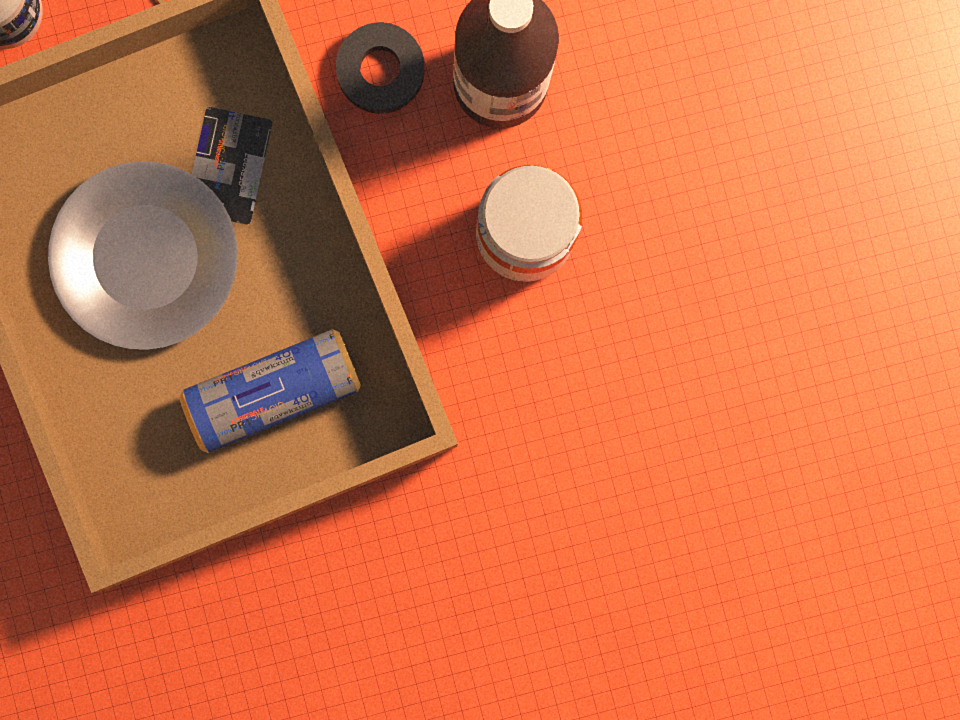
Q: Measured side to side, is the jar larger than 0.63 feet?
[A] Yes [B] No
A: B
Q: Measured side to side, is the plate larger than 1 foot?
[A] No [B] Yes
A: A
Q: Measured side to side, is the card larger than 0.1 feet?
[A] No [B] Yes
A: B
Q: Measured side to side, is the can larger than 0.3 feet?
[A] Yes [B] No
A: B
